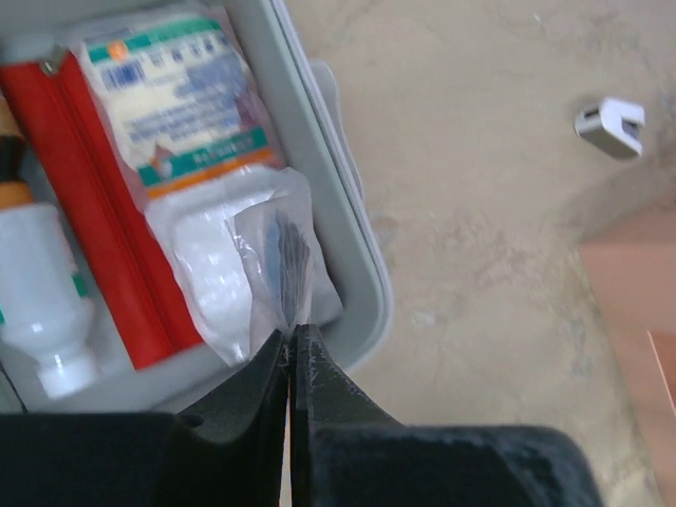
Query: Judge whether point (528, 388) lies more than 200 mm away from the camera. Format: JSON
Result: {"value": true}
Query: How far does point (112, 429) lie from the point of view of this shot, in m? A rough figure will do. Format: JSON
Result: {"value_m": 0.03}
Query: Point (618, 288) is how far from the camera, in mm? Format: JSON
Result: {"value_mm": 404}
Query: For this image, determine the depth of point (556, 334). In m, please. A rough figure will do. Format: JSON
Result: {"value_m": 0.41}
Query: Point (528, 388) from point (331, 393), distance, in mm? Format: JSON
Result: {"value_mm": 366}
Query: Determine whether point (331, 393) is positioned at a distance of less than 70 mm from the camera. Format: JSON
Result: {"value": false}
